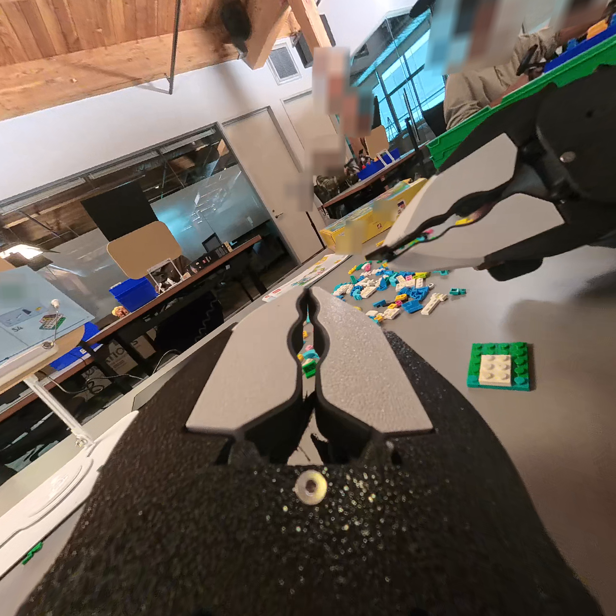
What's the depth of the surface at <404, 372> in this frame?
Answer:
The camera is 3.1 inches from the surface at <404, 372>.
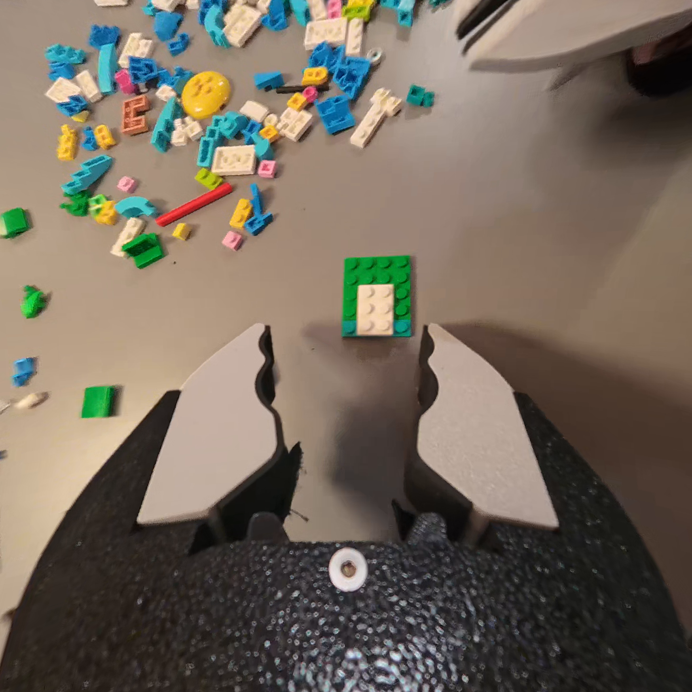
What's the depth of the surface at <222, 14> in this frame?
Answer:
The camera is 8.2 inches from the surface at <222, 14>.
